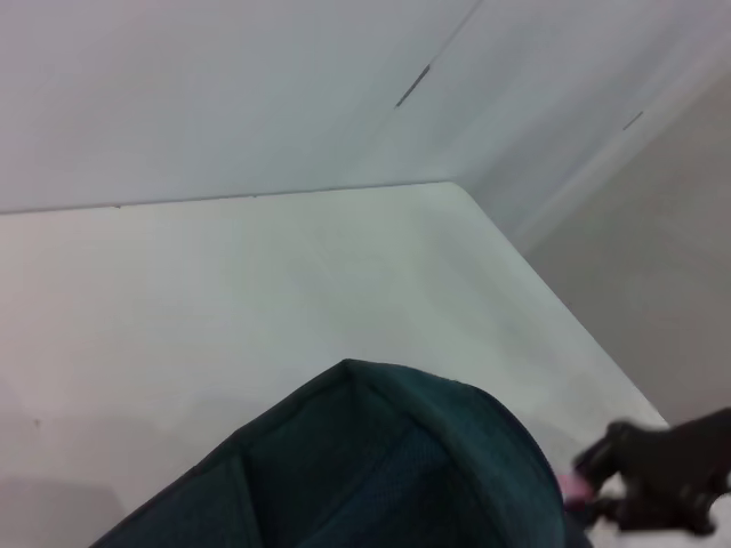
* **closest between pixel [395, 235] and pixel [46, 240]:** Pixel [46, 240].
* **pixel [476, 97] depth from viewpoint:** 65.6cm.
* **camera distance pixel [567, 64] minus pixel [169, 283]:** 27.7cm.
* **more remote of pixel [374, 48] and pixel [54, 45]:** Pixel [374, 48].
* **3D distance between pixel [54, 45] and pixel [476, 97]:** 42.7cm.
